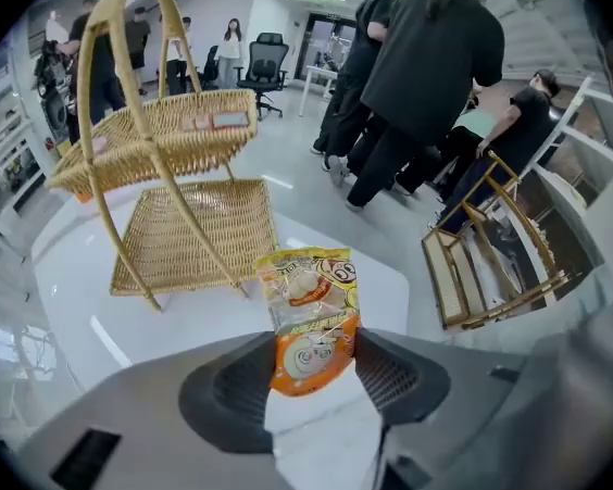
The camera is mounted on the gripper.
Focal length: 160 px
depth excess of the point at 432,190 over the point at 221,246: 152 cm.
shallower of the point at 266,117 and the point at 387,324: The point at 387,324.
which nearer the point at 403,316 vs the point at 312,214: The point at 403,316.
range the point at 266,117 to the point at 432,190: 238 cm.
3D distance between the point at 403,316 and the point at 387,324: 5 cm.
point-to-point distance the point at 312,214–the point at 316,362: 97 cm.
